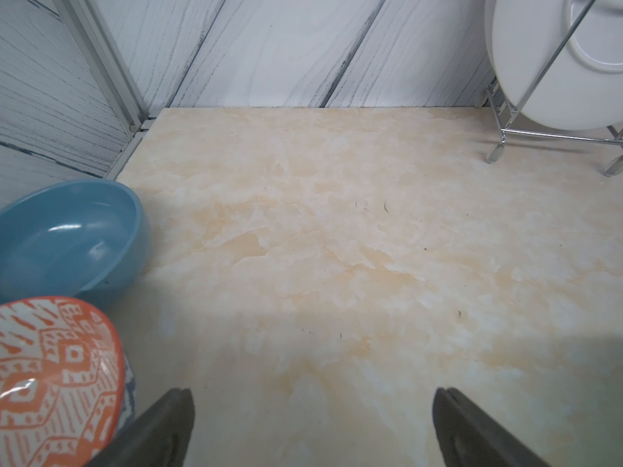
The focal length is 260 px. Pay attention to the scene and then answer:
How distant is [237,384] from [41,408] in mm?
103

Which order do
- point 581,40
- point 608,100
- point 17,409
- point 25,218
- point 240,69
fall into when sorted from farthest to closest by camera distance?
point 240,69 → point 608,100 → point 581,40 → point 25,218 → point 17,409

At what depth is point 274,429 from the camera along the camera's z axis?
0.456 feet

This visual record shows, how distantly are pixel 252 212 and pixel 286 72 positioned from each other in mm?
228

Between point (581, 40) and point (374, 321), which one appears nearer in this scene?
point (374, 321)

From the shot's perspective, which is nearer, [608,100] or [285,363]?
[285,363]

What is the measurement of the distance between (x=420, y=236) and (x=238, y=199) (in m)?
0.167

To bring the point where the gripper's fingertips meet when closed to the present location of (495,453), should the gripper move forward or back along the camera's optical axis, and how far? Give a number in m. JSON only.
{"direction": "back", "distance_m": 0.031}

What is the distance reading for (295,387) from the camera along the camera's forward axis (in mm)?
152

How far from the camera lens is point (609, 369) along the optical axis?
0.162 metres

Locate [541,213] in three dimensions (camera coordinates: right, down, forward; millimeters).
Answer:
(207, -16, 242)

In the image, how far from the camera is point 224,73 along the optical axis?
365 millimetres

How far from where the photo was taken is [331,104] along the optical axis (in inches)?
15.29

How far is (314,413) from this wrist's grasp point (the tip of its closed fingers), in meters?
0.066

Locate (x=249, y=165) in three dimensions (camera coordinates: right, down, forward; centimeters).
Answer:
(-6.6, -6.6, 28.0)

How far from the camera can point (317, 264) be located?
0.205 m

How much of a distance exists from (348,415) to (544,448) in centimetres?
10.4

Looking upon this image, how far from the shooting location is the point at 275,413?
0.470ft

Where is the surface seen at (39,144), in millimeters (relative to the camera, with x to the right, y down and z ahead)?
(-277, -84, 262)

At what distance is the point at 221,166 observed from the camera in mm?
279

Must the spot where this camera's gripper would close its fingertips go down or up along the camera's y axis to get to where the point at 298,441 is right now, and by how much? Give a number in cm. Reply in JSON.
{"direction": "down", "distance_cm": 5.0}

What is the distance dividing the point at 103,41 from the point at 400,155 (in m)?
0.385

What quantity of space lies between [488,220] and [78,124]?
1.466 feet

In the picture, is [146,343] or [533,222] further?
[533,222]

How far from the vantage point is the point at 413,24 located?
328 mm

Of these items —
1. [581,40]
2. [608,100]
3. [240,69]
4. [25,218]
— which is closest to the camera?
[25,218]

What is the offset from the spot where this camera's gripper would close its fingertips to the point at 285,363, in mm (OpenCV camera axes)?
(-14, 22, 67)
